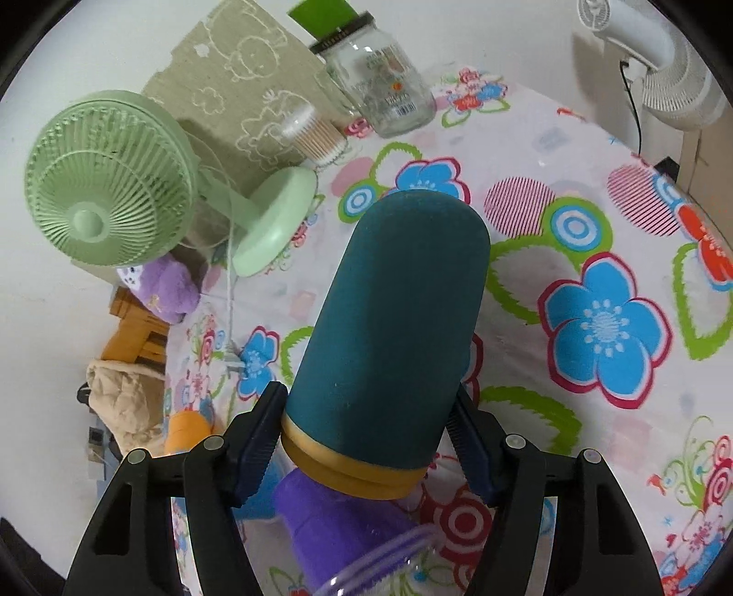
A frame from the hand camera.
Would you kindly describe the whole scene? A black two-fingered gripper holds a dark teal, rounded object with a yellowish rim above a table covered in a colourful floral cloth. A pale green fan, a clear jar with a green lid, a container of toothpicks and a purple object are also on the table. Another, whitish fan is visible at the upper right.
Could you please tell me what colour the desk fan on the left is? Pale green.
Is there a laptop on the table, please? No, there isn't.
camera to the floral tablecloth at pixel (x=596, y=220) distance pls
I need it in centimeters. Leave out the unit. 12.5
